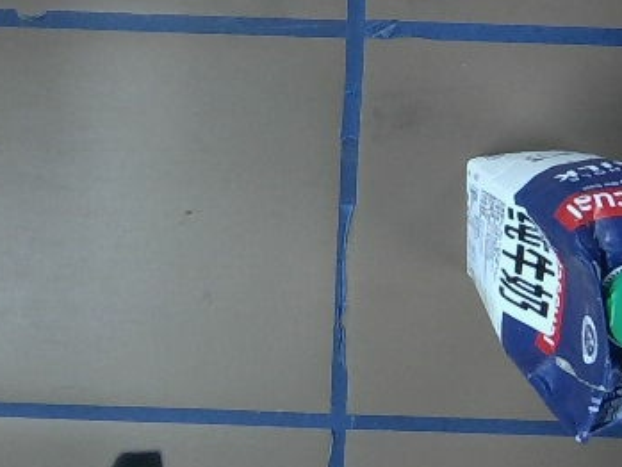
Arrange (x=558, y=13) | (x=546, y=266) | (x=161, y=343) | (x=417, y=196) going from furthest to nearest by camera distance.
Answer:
(x=161, y=343), (x=417, y=196), (x=558, y=13), (x=546, y=266)

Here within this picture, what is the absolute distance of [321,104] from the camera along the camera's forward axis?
18.44 inches

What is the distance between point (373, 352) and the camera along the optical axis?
0.507 meters

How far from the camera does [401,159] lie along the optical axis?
475 millimetres

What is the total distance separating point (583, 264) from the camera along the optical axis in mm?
300

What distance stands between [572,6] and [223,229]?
0.236 metres

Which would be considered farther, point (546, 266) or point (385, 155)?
point (385, 155)

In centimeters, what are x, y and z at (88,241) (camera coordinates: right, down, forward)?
(-13.1, 0.4, 49.7)

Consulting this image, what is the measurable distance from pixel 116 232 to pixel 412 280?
177mm

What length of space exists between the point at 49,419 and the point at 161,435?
70mm

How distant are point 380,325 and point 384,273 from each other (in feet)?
0.106

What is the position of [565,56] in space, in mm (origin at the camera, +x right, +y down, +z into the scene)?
(143, -99, 454)

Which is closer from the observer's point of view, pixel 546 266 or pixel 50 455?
pixel 546 266

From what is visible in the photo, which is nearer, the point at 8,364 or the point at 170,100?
the point at 170,100

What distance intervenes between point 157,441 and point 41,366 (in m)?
0.084

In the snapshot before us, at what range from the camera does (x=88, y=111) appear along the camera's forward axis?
1.563ft

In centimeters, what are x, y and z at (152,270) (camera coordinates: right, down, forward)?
(-9.4, 2.1, 50.0)

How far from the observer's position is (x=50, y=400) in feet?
1.724

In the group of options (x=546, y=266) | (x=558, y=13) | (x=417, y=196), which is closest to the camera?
(x=546, y=266)

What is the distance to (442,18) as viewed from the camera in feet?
1.484

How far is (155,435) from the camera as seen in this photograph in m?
0.529

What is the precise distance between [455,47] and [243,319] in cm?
20.4

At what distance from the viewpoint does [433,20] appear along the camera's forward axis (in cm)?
45.3
